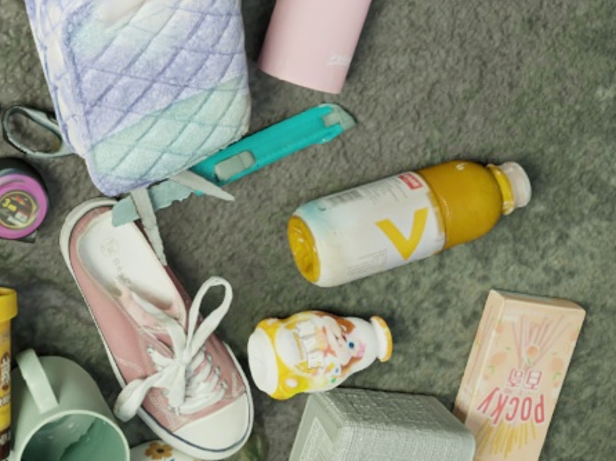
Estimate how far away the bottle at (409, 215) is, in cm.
98.2
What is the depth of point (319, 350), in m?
0.964
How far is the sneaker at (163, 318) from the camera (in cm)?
94.1
